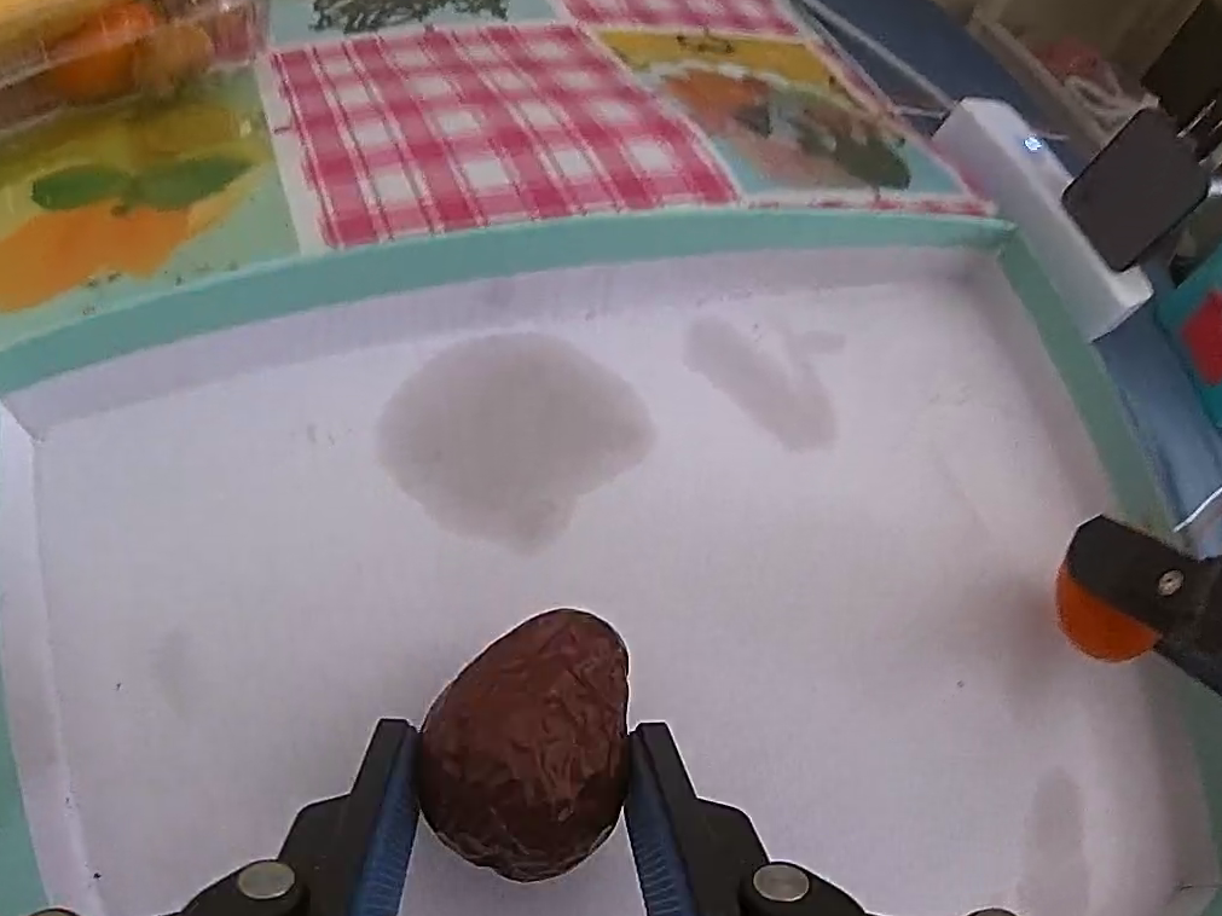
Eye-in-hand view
**Question:** To swap the dark brown wrinkled avocado at (523, 743) and the orange at (1107, 635), which way should someone at the camera slide the orange at (1107, 635), left or right?
**Answer:** left

**Question:** Nudge the orange at (1107, 635) a little leftward in the picture: are the dark brown wrinkled avocado at (523, 743) and the orange at (1107, 635) then closer together or further apart?
**Answer:** closer together

